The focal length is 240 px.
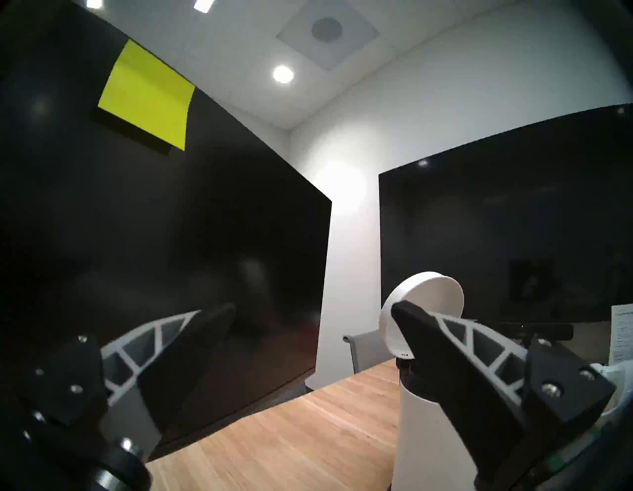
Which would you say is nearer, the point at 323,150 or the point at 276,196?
the point at 276,196

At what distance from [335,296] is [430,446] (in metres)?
1.791

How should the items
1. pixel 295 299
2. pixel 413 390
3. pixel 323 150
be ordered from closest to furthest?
1. pixel 413 390
2. pixel 295 299
3. pixel 323 150

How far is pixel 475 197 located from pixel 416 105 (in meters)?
0.904

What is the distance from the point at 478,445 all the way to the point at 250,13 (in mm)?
2361

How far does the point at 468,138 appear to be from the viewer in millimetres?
1345

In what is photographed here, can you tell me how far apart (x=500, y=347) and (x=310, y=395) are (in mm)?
854

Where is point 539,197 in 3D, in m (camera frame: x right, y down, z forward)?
(1.041, -0.213, 0.948)

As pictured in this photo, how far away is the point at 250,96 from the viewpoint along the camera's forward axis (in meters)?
2.471

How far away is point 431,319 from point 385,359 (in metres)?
1.298

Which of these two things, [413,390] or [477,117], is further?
[477,117]

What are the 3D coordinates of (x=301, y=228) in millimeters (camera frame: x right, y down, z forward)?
(-23, -25, 400)

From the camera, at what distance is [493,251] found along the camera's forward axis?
1.099m

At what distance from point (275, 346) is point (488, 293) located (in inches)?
46.64

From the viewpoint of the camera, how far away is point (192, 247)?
8.49 inches

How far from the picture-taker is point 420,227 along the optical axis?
4.650ft

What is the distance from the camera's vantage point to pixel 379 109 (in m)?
1.940

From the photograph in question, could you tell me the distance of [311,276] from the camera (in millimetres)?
442

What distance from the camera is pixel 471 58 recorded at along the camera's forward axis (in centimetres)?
133.7

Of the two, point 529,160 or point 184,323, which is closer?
point 184,323

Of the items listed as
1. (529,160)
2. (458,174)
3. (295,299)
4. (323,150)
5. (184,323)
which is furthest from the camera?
(323,150)

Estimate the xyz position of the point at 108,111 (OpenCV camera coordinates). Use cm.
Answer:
(-14.6, -9.3, 13.9)

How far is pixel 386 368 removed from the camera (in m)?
1.027
